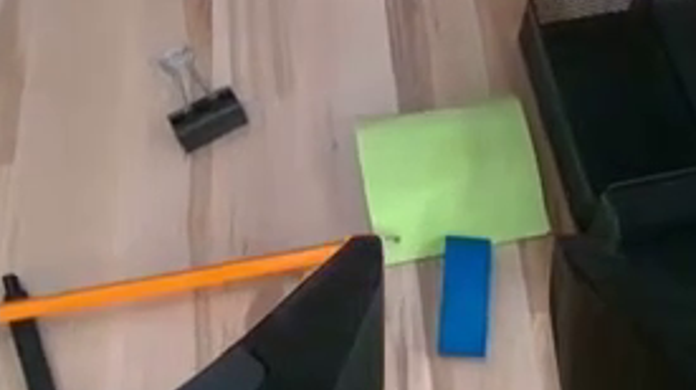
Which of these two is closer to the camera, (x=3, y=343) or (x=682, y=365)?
(x=682, y=365)

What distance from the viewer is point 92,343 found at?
1.167 feet

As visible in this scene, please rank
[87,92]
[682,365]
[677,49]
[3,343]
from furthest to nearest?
[87,92], [3,343], [677,49], [682,365]

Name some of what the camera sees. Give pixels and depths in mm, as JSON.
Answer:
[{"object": "clip", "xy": [198, 112], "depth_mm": 385}, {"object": "pencil", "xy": [145, 284], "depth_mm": 351}]

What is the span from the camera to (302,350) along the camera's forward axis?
0.243 ft

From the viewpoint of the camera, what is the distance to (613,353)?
81 mm

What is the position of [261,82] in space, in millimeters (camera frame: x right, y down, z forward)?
(-41, -55, 397)

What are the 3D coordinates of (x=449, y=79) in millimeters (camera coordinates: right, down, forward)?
(48, -55, 387)

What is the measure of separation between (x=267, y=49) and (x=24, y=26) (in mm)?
128

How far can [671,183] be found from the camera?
11.87 inches

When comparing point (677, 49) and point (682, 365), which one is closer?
point (682, 365)

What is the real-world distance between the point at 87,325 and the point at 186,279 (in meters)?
0.05

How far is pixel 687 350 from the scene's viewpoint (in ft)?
0.23

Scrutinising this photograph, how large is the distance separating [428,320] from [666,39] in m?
0.16

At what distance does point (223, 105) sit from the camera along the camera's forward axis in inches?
15.05

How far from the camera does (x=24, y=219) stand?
1.251 feet

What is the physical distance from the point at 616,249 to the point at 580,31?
106mm

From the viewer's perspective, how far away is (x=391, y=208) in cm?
35.2
